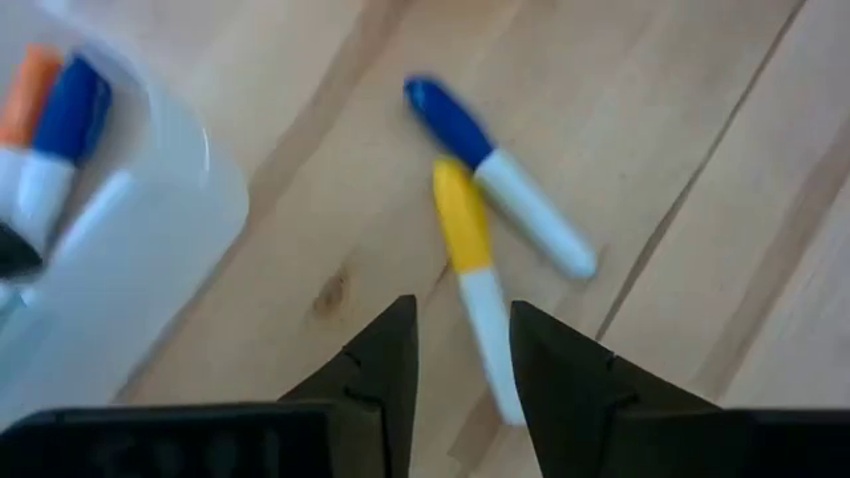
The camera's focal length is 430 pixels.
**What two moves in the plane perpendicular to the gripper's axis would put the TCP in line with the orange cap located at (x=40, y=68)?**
left 14.3 centimeters, up 6.2 centimeters

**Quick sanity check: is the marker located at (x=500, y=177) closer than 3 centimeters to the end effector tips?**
no

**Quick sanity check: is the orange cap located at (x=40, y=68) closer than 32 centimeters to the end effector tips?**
yes

